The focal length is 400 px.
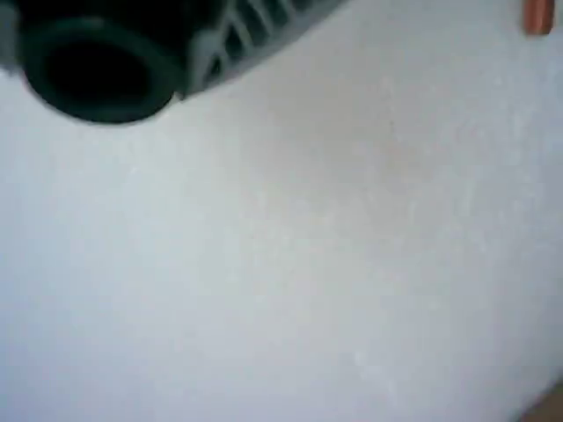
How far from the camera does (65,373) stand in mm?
258

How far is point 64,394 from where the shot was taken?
0.254 meters
